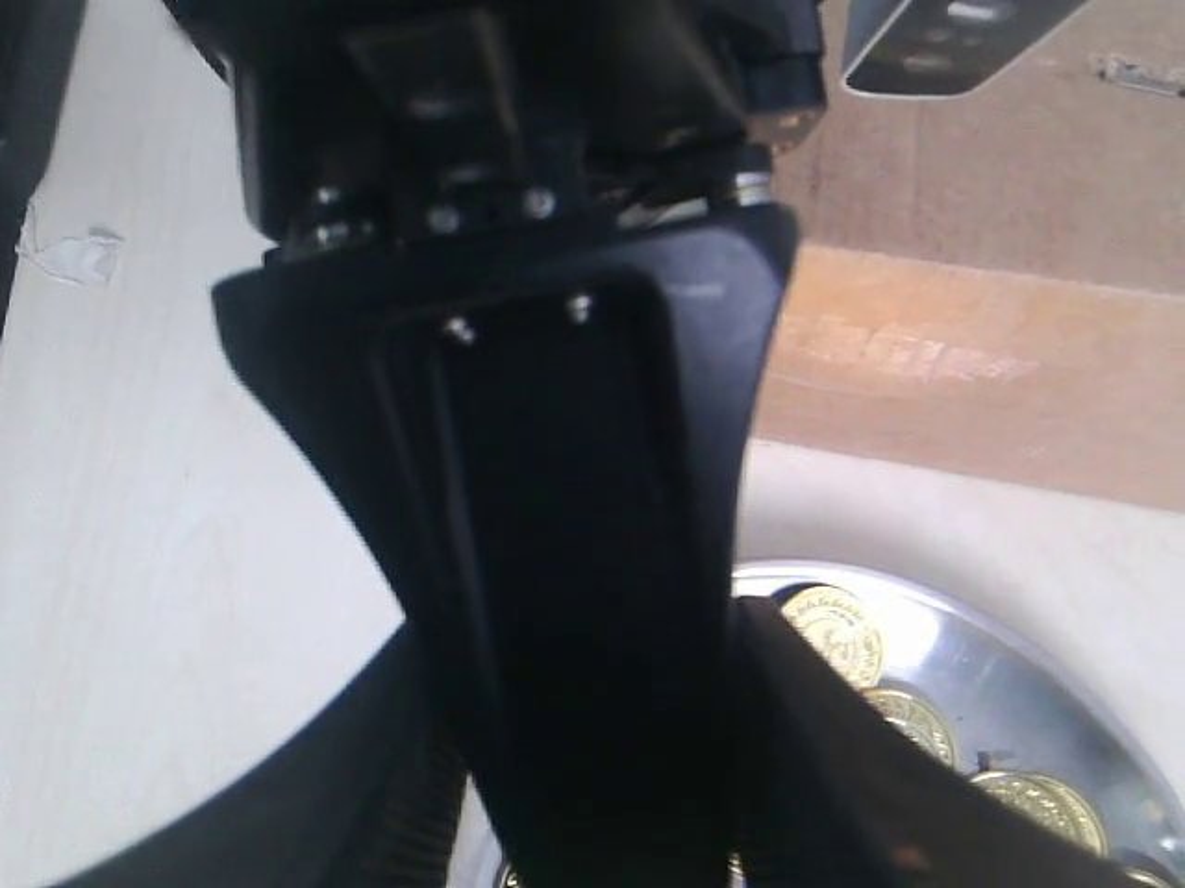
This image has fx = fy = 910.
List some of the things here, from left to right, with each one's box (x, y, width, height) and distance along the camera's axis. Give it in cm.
- silver metal plate: [450, 561, 735, 327]; 25.5 cm
- brown cardboard box: [757, 0, 428, 509]; 20.3 cm
- gold coin: [781, 586, 102, 104]; 26.3 cm

